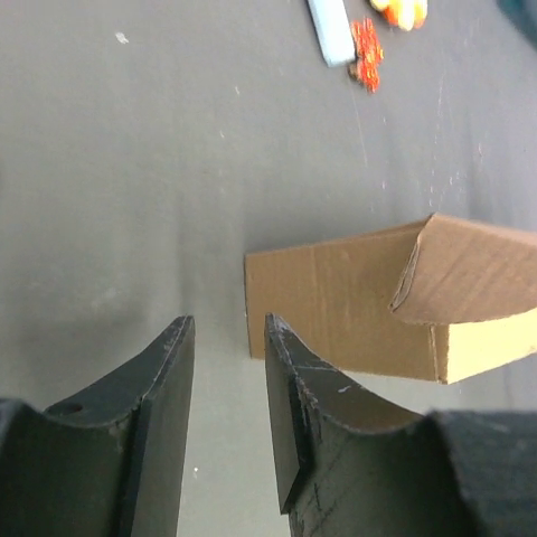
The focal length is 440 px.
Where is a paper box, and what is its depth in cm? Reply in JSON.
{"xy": [441, 299], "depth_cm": 12.6}
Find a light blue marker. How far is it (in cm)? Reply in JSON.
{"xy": [329, 16], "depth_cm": 25.7}
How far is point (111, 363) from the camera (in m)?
0.166
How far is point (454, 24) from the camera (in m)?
0.405
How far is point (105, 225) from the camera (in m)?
0.170
